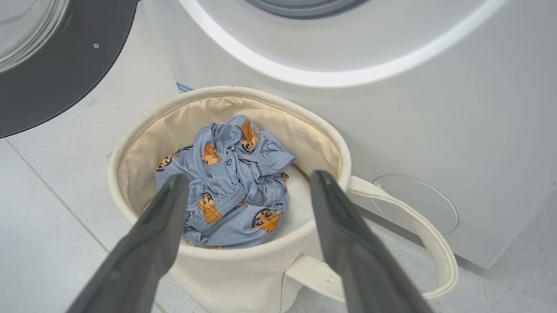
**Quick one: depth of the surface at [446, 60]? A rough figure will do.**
28 cm.

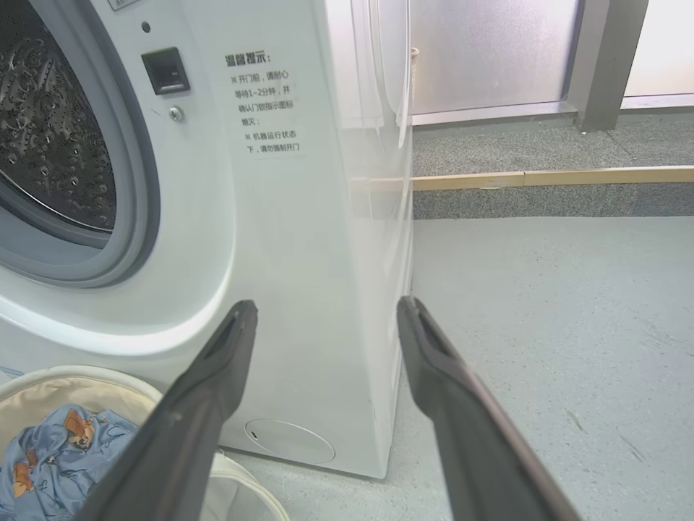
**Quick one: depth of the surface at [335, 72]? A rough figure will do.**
16 cm.

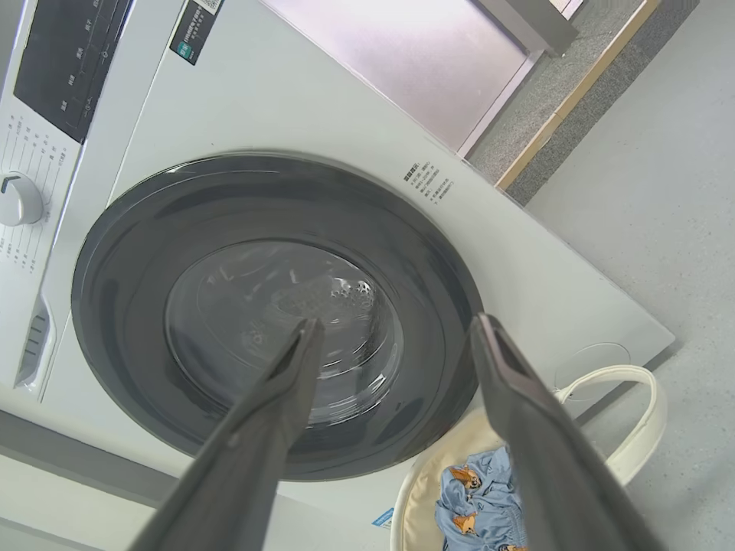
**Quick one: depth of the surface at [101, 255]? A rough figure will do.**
44 cm.

